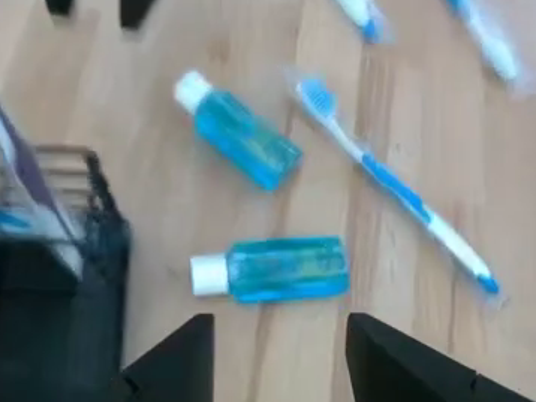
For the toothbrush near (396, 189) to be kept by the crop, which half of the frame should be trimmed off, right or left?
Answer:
left
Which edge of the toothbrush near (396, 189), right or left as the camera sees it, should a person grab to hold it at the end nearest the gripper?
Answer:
left
